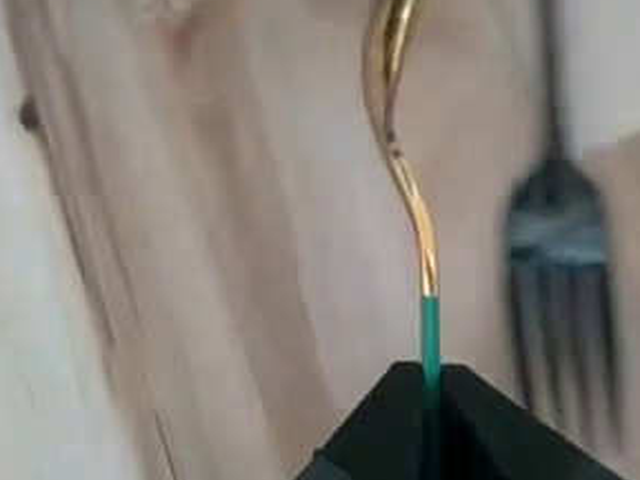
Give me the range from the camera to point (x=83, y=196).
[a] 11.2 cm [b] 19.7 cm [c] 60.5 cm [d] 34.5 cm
b
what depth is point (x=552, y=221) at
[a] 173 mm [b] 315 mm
a
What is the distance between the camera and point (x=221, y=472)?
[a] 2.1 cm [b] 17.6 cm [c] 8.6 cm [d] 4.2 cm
b
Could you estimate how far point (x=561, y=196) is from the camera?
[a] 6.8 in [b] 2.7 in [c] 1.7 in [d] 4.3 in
a
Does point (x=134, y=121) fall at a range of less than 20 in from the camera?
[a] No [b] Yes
b
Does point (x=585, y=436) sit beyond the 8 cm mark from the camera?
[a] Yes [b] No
a
